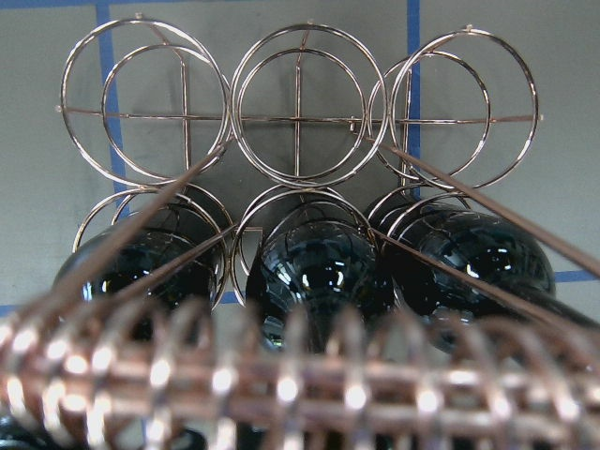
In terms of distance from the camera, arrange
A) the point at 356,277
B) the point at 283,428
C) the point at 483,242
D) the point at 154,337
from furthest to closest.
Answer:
the point at 483,242 → the point at 356,277 → the point at 154,337 → the point at 283,428

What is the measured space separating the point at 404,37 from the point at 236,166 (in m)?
0.164

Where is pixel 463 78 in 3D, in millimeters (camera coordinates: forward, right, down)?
(346, 129, -117)

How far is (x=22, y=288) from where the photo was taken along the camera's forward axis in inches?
13.98

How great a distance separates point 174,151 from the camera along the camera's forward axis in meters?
0.343

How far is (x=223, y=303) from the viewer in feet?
1.204

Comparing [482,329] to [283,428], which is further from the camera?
[482,329]

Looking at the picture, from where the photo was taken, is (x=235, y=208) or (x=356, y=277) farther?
(x=235, y=208)

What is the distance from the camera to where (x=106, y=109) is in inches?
13.16

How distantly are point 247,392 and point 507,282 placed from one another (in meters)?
0.133

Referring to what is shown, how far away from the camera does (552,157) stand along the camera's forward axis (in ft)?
1.191

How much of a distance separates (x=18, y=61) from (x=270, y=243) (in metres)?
0.260

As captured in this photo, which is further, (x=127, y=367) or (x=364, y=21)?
(x=364, y=21)

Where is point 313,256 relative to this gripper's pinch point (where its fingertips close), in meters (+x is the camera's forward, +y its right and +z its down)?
(0.029, -0.007, -0.044)

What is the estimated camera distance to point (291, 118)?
1.115ft

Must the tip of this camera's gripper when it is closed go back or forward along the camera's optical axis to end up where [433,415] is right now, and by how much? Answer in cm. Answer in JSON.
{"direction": "back", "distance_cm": 5.5}

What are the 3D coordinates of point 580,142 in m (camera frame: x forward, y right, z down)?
(0.362, 0.232, -0.069)

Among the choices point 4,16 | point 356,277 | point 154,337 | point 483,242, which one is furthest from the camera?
point 4,16

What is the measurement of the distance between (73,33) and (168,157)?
112 mm

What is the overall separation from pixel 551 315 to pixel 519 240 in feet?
0.198

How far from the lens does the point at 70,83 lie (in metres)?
0.330

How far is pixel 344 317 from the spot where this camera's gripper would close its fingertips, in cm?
2.4

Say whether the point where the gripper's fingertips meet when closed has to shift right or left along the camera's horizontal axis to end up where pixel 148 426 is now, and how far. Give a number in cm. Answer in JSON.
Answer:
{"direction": "left", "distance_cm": 5.1}

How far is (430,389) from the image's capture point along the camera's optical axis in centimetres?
10.8

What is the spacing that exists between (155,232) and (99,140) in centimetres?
16.6

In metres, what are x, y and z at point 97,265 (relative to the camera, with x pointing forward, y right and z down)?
(0.181, -0.085, 0.017)

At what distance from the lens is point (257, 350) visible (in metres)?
0.196
